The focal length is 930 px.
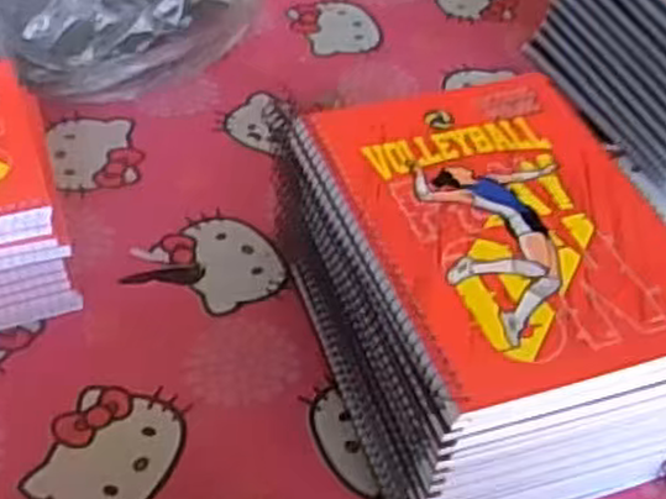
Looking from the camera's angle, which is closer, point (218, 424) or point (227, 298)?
point (218, 424)

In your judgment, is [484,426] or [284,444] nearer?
[484,426]

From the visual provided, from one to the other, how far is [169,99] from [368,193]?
304mm

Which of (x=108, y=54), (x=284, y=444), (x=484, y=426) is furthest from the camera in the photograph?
(x=108, y=54)

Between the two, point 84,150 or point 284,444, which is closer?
point 284,444

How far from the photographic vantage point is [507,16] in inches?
33.19

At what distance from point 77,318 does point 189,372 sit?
80 mm

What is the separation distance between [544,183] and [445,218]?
0.198 feet

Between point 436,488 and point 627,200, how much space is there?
0.567 ft

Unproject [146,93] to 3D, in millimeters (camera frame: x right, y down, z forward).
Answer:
(-144, -121, 718)

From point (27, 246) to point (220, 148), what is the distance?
20.5 centimetres

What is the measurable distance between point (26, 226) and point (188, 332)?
0.12 metres

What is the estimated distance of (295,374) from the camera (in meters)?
0.55

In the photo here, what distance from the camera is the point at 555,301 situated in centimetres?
42.7

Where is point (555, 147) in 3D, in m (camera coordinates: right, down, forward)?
(0.117, -0.054, 0.498)

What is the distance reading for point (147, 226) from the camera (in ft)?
2.05

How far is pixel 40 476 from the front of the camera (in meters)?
0.49

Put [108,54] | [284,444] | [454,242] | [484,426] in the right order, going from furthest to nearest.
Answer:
1. [108,54]
2. [284,444]
3. [454,242]
4. [484,426]

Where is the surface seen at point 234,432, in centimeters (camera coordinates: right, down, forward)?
(-5.5, 10.2, 51.9)

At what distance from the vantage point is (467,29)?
2.717 feet

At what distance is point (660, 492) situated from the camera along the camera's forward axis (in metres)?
0.52

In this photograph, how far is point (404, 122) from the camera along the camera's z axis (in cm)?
50.6

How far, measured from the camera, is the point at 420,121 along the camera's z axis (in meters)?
0.51
